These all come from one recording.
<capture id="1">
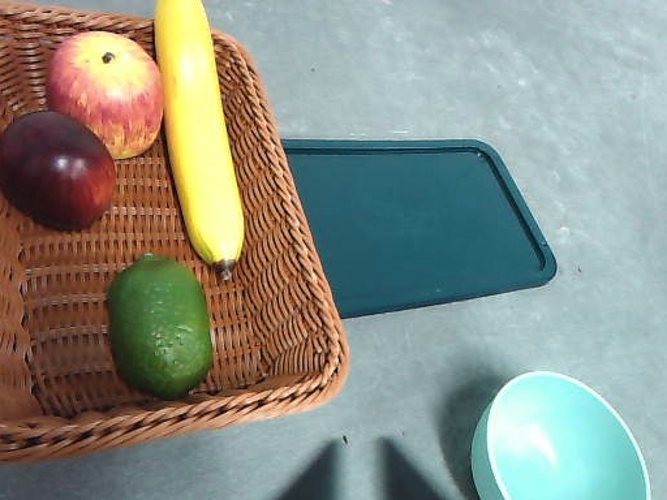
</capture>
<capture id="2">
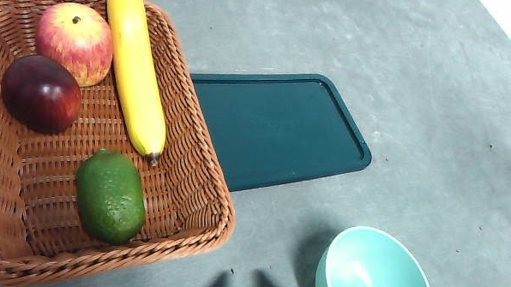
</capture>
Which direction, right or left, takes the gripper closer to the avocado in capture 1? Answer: left
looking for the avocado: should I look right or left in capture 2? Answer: left
